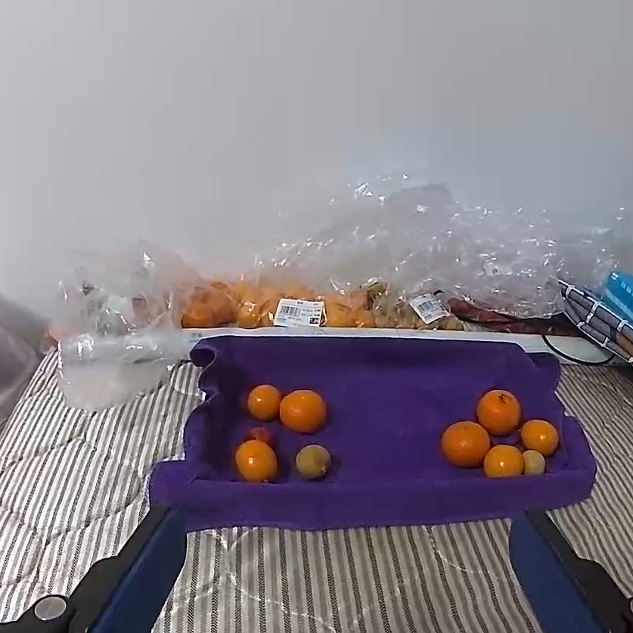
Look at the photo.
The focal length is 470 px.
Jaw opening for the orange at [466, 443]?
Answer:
Best guess: 42 millimeters.
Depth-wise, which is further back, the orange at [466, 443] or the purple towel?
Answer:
The farther one is the purple towel.
